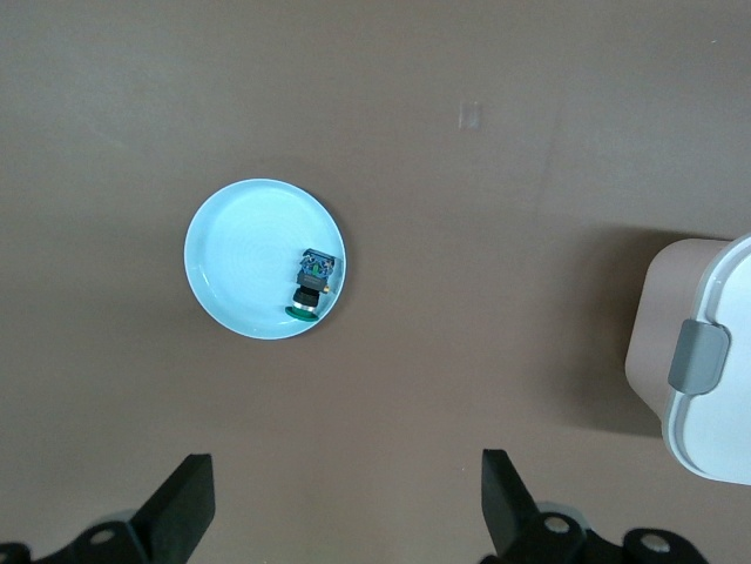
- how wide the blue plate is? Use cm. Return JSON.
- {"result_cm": 18.4}
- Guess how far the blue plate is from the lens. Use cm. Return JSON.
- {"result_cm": 52.7}
